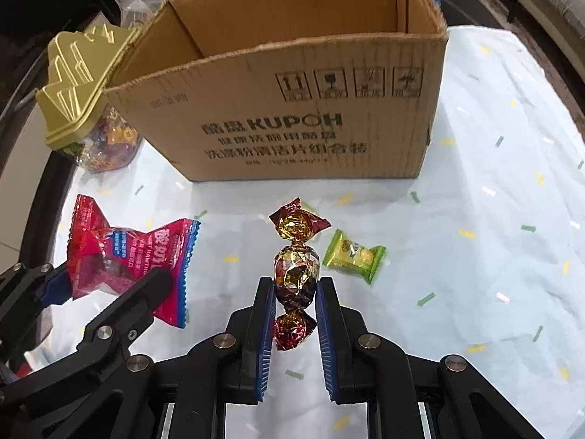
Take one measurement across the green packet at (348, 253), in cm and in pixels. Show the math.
Real size ≈ 4.3 cm
Edge pixels: (329, 245), (379, 266)
Apparent size = sqrt((379 - 329)^2 + (266 - 245)^2) = 54 px
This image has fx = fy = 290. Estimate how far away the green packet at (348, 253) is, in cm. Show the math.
Distance = focal length * real size / apparent size = 290 * 4.3 / 54 = 23.1 cm
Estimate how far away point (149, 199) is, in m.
0.310
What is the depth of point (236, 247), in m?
0.259
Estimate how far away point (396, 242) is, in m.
0.226
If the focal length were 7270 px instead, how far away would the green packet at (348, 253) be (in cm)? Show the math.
Distance = focal length * real size / apparent size = 7270 * 4.3 / 54 = 578.9 cm
